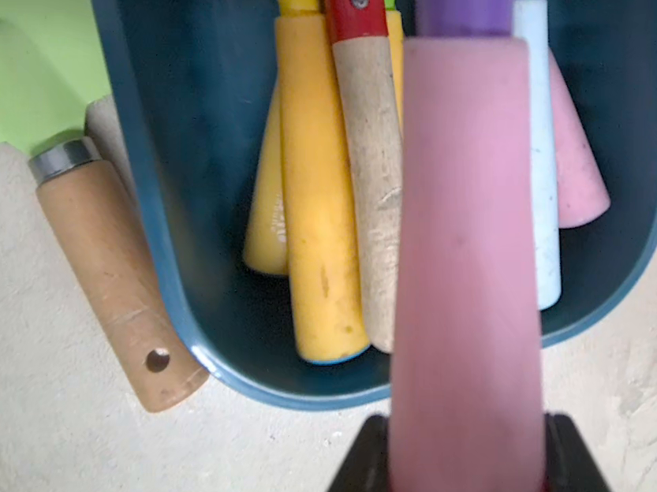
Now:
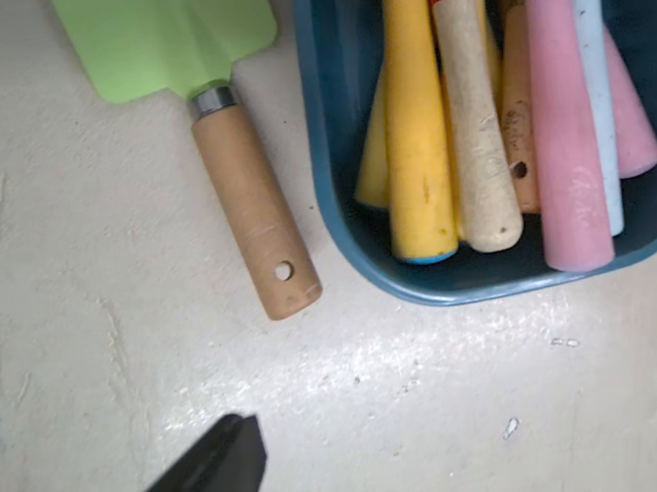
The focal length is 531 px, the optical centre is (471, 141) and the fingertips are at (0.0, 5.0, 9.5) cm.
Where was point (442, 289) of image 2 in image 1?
[356, 383]
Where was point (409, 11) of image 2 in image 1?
[306, 63]
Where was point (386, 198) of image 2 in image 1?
[285, 275]
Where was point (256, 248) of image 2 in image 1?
[121, 336]
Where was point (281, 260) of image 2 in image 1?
[151, 349]
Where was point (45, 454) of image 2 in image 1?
out of view
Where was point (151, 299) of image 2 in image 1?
[18, 375]
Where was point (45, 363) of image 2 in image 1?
out of view
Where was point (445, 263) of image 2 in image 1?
[351, 362]
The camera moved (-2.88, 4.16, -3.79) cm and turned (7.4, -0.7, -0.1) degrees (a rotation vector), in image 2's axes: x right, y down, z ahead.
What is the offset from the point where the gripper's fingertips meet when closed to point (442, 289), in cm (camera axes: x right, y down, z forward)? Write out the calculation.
Match in image 1: (356, 383)
Lens distortion: small
With the camera's turn undone = (356, 383) rotated by (-7.4, 0.7, 0.1) degrees = (354, 470)
Shift in y = 470 - 289 = 181 px
Pixels from centre = 470 - 141 = 329 px
Depth = (focal length * move down - pixels from centre * move ahead) / shift = (531 * 4.16 - 329 * (-3.79)) / 181 = (2208.96 - (-1246.91)) / 181 = 3455.87 / 181 = 19.1 cm
Right of the camera ≈ -1.0 cm
Down from the camera ≈ 5.0 cm
From the fingertips = (right, down, depth) - fingertips = (-1.0, 5.0, 19.1) - (0.0, 5.0, 9.5) = (-1.0, 0.0, 9.6) cm
Between the fingers? no
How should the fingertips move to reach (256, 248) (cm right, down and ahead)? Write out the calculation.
Match in image 1: (121, 336)
Lens distortion: small
With the camera's turn undone = (121, 336) rotated by (-7.4, 0.7, 0.1) degrees = (110, 416)
Shift in y = 416 - 248 = 168 px
Pixels from centre = 416 - 141 = 275 px
Depth = (focal length * move down - pixels from centre * move ahead) / shift = (531 * 4.16 - 275 * (-3.79)) / 168 = (2208.96 - (-1042.25)) / 168 = 3251.21 / 168 = 19.4 cm
Right of the camera ≈ -7.8 cm
Down from the camera ≈ 3.7 cm
From the fingertips = (right, down, depth) - fingertips = (-7.8, 3.7, 19.4) - (0.0, 5.0, 9.5) = (-7.8, -1.3, 9.9) cm
Between the fingers? no
